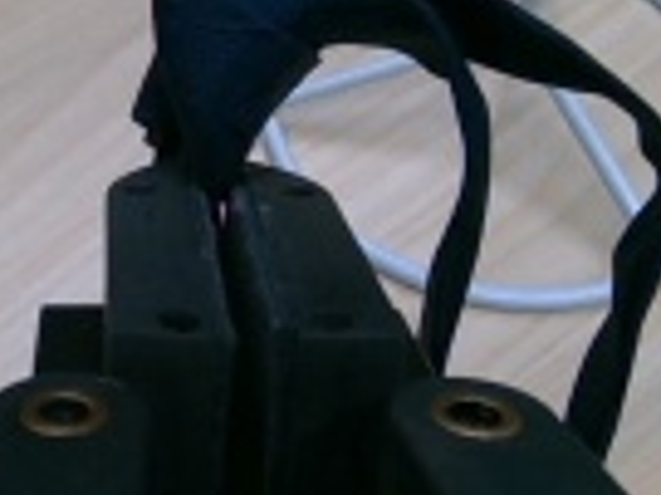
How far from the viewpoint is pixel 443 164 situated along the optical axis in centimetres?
30.7

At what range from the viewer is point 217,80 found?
0.12 meters

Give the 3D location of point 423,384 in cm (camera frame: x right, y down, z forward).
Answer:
(0.7, 1.0, 8.3)

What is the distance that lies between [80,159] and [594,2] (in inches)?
6.49

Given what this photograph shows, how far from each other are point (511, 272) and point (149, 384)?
0.706 ft

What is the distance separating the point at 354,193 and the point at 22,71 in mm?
107

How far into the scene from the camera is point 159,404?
0.09 metres

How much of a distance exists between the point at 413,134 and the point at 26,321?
12.1 centimetres

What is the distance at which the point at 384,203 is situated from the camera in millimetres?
298

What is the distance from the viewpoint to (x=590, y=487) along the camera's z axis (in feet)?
0.24

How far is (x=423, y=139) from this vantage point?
1.018 feet

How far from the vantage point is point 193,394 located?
8.5 centimetres

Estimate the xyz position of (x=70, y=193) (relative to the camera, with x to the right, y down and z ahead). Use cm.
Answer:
(-7.3, -1.5, 29.0)

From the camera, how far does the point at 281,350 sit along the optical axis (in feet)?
0.28

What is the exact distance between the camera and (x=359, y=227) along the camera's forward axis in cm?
29.2

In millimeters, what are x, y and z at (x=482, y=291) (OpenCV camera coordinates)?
(37, 11, 283)

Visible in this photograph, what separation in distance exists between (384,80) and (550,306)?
3.26 inches

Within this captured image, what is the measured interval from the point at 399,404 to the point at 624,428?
0.20 meters
